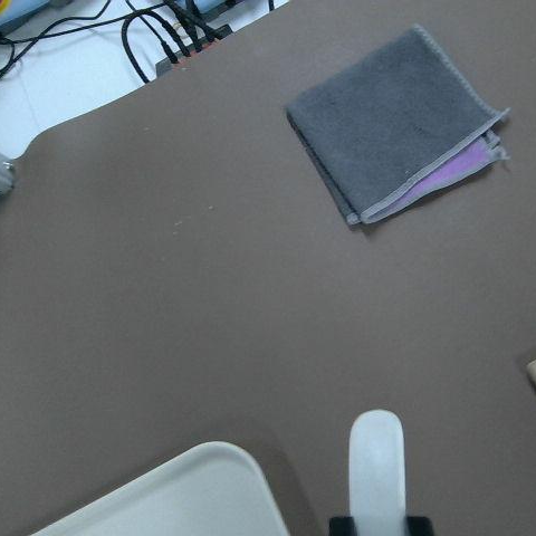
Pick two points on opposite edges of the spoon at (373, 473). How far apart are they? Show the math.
Actual span ≈ 1.7 cm
Edges: (348, 474), (404, 472)
Span in the image = √((404 - 348)² + (474 - 472)²) = 56 px
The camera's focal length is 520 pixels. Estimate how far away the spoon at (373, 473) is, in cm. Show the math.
Distance from the camera = focal length · actual span / span in the image = 520 · 1.7 / 56 = 15.8 cm
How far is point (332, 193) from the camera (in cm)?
38.2
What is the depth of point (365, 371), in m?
0.345
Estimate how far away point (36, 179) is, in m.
0.433
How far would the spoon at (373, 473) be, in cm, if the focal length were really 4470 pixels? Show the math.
Distance from the camera = focal length · actual span / span in the image = 4470 · 1.7 / 56 = 135.7 cm
